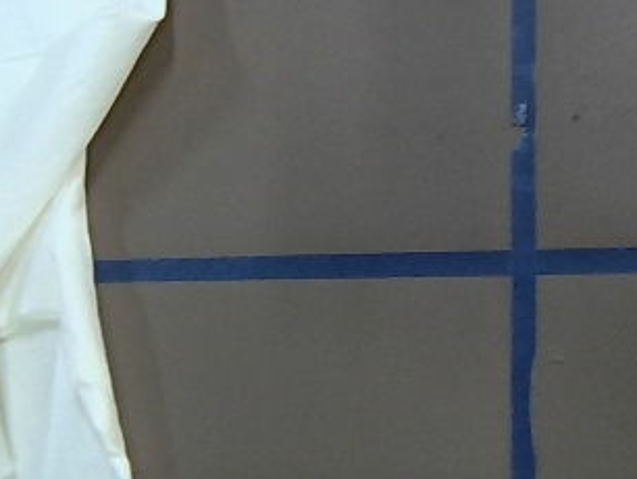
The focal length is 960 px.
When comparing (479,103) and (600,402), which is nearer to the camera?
(600,402)

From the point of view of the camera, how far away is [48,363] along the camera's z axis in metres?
0.42

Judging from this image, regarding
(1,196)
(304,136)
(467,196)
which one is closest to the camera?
(467,196)

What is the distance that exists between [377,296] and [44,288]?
0.480 feet

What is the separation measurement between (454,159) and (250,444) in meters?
0.14

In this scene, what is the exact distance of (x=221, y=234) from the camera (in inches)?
16.14

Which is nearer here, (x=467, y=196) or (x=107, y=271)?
(x=467, y=196)

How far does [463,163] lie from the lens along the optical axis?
380 mm

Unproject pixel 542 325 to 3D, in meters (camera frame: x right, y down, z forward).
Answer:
(0.084, 0.033, 0.357)

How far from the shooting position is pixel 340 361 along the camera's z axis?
0.38 metres

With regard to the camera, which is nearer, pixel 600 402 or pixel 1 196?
pixel 600 402

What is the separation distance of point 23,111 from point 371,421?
0.21 meters

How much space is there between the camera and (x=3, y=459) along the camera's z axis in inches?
16.43

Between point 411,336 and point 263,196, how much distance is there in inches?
3.43

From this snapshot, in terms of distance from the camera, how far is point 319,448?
0.38m

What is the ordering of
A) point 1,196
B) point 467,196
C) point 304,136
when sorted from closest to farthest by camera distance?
point 467,196 → point 304,136 → point 1,196

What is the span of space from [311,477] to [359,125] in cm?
14.2

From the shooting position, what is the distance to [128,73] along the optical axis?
42.4 cm

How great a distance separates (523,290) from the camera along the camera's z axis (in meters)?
0.36

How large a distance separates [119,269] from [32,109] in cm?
8.4

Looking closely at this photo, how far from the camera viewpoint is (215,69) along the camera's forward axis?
0.43 m

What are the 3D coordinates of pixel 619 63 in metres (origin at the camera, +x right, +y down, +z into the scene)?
(0.117, -0.069, 0.366)

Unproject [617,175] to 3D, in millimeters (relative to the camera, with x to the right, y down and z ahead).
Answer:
(114, -24, 358)
